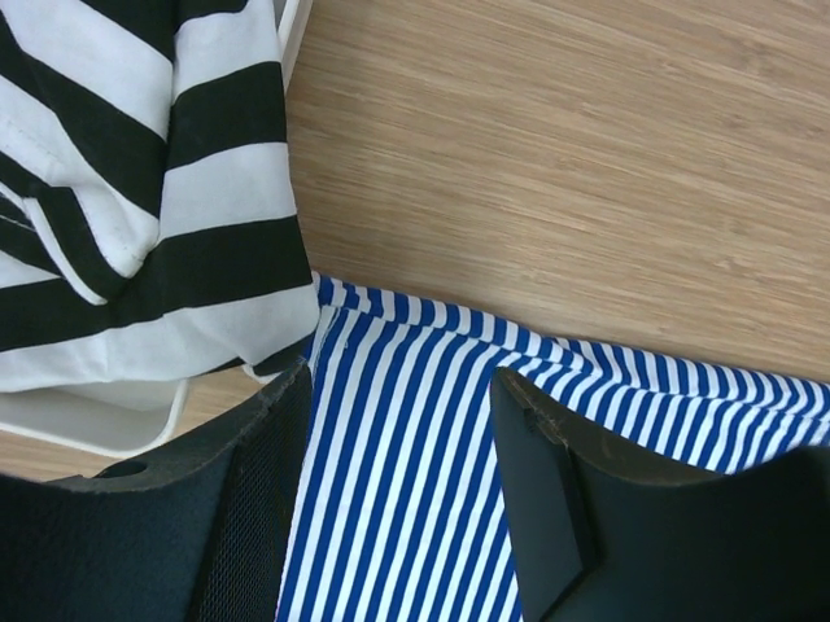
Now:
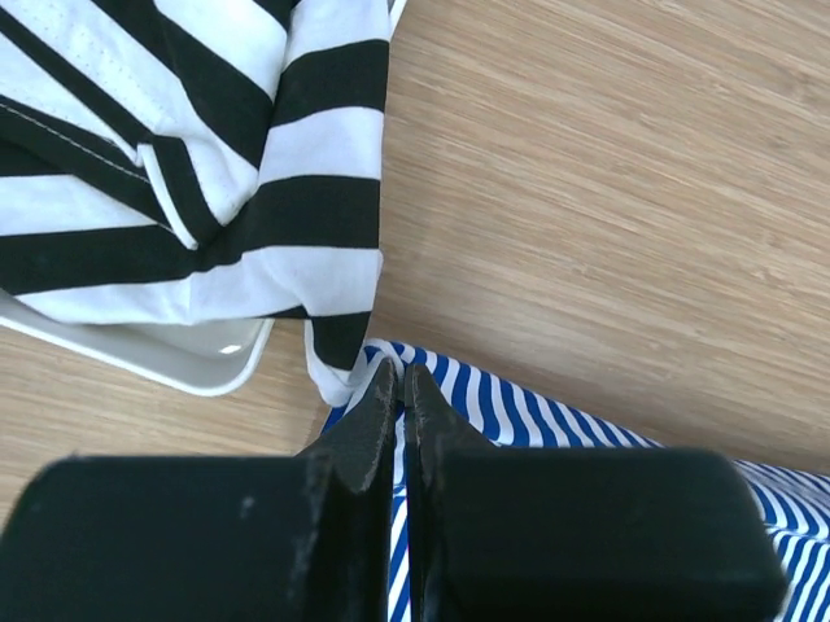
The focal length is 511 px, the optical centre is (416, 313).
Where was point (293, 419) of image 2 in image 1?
hidden
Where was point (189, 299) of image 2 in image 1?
[107, 356]
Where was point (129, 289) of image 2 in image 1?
[36, 351]
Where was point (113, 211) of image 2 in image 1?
[13, 268]
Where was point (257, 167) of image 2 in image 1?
[156, 216]
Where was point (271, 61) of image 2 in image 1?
[157, 96]
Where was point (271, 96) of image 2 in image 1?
[162, 135]
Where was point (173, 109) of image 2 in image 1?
[61, 153]
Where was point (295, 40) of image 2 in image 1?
[181, 70]
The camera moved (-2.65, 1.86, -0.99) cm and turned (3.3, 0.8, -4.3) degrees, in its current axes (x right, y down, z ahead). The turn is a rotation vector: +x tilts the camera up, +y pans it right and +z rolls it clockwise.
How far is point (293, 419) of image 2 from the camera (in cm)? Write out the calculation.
Match in image 1: hidden, so can't triangulate
Depth ~ 21.3 cm
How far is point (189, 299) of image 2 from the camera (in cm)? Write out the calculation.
Match in image 1: (107, 356)
Lens distortion: small
With the camera's turn undone = (107, 356) rotated by (-3.3, -0.8, 4.3) degrees = (92, 362)
Shift in x = 92 - 189 = -97 px
Pixels from centre = 92 - 416 = -324 px
Depth = (focal length * move right - pixels from centre * move ahead) / shift = (511 * (-2.65) - (-324) * (-0.99)) / (-97) = (-1354.15 - 320.76) / (-97) = -1674.91 / (-97) = 17.3 cm
